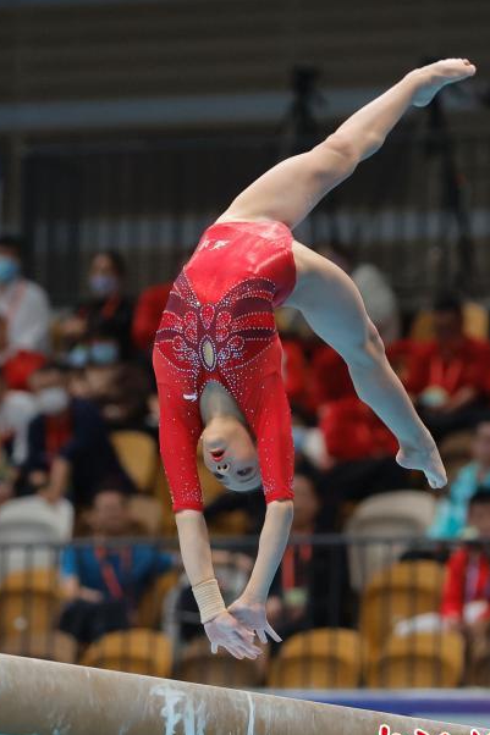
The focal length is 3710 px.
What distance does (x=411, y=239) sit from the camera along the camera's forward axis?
22.9 m

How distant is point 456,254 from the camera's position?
22.4 m

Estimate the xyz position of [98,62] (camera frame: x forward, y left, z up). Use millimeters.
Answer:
(24996, 988, 2053)

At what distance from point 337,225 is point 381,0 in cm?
227

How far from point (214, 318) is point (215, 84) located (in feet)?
50.8

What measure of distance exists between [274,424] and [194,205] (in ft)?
47.1

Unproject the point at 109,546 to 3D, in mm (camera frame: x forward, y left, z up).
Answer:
(16158, 591, -780)

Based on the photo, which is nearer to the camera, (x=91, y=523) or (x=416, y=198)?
(x=91, y=523)

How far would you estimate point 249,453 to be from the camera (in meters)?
9.37

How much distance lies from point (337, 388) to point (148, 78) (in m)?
5.82

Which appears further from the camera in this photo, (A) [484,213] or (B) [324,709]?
(A) [484,213]

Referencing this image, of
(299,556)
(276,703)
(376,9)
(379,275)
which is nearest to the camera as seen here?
(276,703)

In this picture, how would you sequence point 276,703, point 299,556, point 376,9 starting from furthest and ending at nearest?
point 376,9 → point 299,556 → point 276,703

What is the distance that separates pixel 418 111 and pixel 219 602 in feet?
44.8

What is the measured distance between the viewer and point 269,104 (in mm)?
24317

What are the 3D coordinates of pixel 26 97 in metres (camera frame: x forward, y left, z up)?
(25.25, 1.49, 1.84)

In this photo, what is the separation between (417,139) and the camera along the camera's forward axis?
20279mm

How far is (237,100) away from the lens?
80.4ft

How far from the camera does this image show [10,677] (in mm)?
7665

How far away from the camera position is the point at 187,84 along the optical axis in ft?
81.1

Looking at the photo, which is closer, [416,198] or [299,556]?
[299,556]

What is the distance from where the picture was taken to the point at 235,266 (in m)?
9.45

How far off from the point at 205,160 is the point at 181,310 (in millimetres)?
14147
